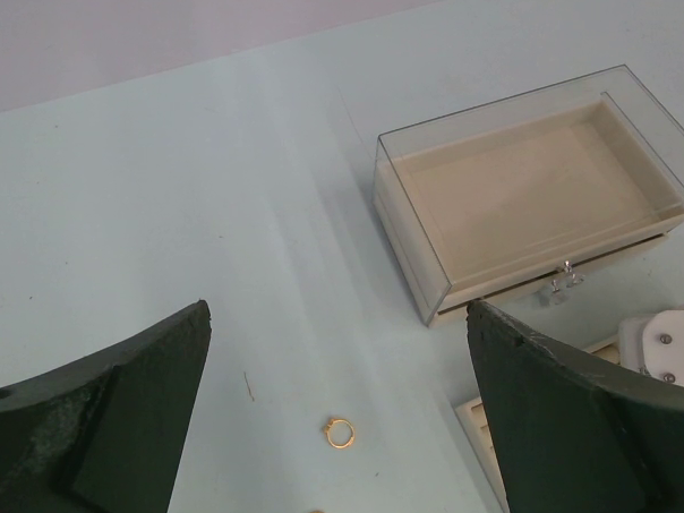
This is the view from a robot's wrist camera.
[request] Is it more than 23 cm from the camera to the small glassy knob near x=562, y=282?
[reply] yes
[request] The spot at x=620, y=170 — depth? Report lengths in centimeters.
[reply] 40.5
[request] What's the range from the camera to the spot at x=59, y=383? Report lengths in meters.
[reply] 0.082
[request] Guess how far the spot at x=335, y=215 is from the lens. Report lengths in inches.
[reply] 17.2
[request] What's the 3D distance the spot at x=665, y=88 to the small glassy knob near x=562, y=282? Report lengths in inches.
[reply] 12.5
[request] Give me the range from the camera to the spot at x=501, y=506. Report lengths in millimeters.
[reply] 329
